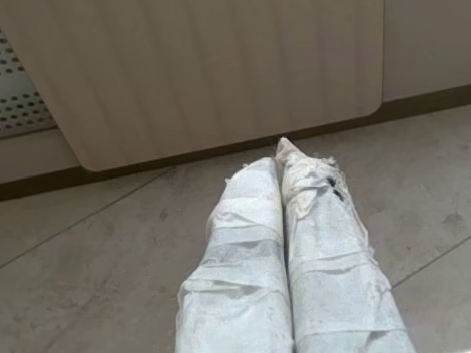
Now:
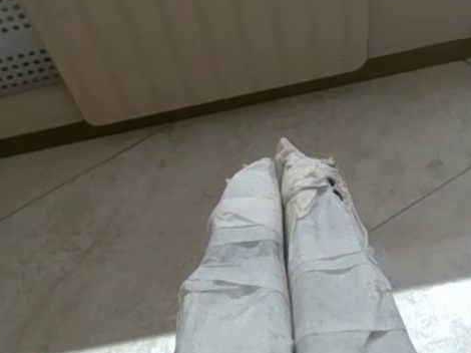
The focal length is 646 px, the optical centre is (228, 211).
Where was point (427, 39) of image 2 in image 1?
[444, 83]
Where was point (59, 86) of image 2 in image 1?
[53, 130]
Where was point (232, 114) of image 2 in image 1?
[238, 159]
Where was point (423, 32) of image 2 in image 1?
[440, 76]
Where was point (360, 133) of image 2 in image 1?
[373, 183]
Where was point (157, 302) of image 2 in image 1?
out of view
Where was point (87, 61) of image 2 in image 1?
[84, 109]
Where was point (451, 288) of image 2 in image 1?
out of view
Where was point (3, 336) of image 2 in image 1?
out of view
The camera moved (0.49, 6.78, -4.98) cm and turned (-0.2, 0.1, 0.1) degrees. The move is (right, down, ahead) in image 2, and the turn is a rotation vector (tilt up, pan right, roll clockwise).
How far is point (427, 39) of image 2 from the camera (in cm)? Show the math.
Match in image 1: (444, 83)
Lens distortion: small
Corrected for the turn = (444, 83) rotated by (0.2, -0.1, -0.1) degrees = (443, 80)
Parallax in y = 80 - 39 = 41 px
Pixels from centre = 80 - 211 = -131 px
Depth = (focal length * move down - pixels from centre * move ahead) / parallax = (646 * 6.78 - (-131) * (-4.98)) / 41 = (4379.88 - 652.38) / 41 = 3727.5 / 41 = 90.9 cm
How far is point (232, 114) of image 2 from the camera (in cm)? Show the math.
Match in image 1: (238, 159)
Lens distortion: small
Corrected for the turn = (238, 159) rotated by (0.2, -0.1, -0.1) degrees = (237, 157)
Parallax in y = 157 - 114 = 43 px
Pixels from centre = 157 - 211 = -54 px
Depth = (focal length * move down - pixels from centre * move ahead) / parallax = (646 * 6.78 - (-54) * (-4.98)) / 43 = (4379.88 - 268.92) / 43 = 4110.96 / 43 = 95.6 cm
